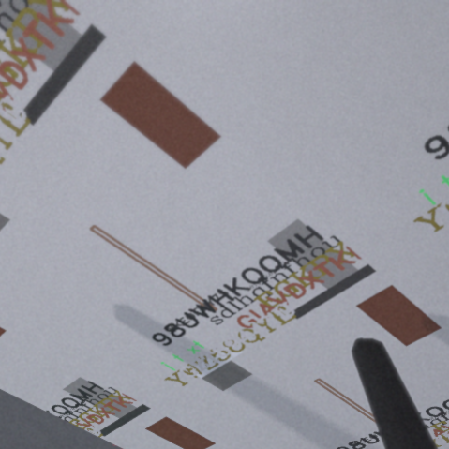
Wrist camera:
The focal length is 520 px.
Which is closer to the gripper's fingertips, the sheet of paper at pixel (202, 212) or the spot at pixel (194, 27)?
sheet of paper
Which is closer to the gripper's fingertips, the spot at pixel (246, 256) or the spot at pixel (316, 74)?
spot at pixel (246, 256)
